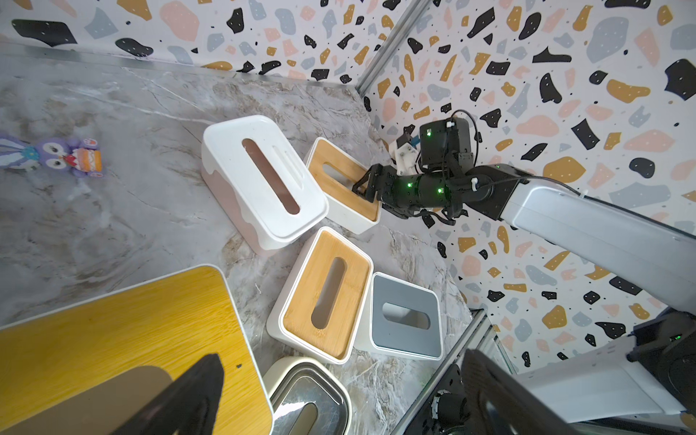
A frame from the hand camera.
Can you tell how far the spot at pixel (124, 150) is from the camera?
350 mm
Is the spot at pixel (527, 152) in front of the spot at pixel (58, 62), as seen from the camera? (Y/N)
N
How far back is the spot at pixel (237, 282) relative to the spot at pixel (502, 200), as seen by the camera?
57 mm
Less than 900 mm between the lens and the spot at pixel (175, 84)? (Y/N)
Y
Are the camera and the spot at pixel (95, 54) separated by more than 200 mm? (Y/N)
Y
